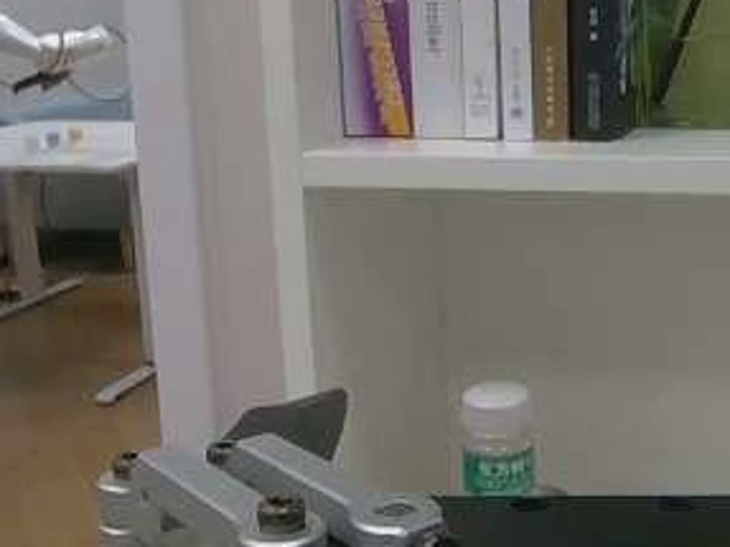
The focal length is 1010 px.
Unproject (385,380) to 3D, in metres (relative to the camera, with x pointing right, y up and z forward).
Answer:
(0.015, -0.070, 0.682)

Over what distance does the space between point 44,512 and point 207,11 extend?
2.01 m

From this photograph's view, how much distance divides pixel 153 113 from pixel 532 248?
0.33 meters

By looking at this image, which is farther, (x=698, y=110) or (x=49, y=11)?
(x=49, y=11)

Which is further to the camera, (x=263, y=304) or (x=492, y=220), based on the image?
(x=263, y=304)

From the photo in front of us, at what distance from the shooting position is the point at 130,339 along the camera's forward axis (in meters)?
3.73

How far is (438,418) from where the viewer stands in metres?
0.80

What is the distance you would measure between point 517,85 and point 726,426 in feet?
1.15

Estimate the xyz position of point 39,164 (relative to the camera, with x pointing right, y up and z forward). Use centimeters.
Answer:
(-97.3, 34.0, 320.0)

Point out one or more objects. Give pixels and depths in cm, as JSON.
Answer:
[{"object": "white-capped bottle", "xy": [497, 436], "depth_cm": 56.5}]

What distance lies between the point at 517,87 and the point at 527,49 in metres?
0.02

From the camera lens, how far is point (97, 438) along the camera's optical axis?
2949 mm

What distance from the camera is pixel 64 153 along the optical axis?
10.910 feet

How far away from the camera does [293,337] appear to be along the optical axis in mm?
571

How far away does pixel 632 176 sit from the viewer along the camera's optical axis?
1.569 ft

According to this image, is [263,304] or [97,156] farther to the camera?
[97,156]

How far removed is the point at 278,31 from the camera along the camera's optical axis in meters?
0.53

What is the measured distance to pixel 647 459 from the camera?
769mm
